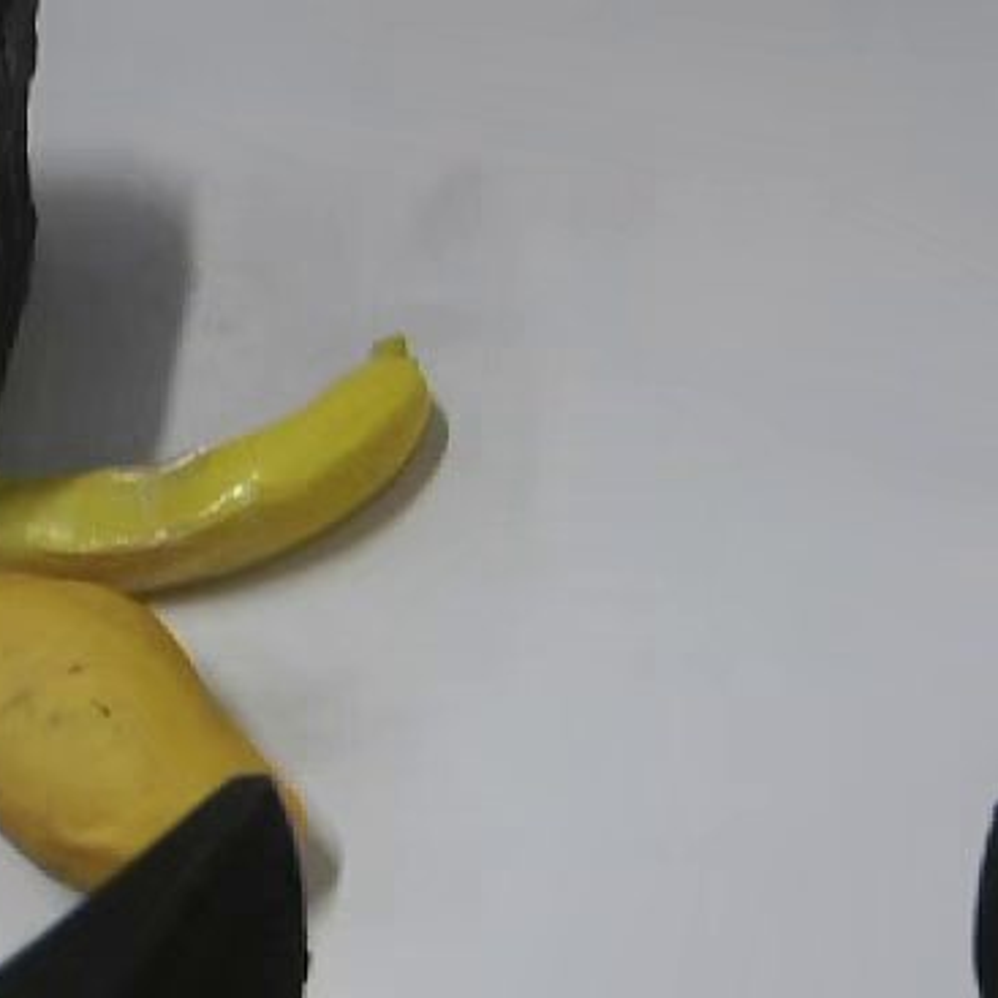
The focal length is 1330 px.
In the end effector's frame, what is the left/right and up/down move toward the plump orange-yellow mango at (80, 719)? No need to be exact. left: 5 inches and down: 3 inches
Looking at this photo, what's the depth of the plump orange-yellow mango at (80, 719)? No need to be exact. approximately 13 inches
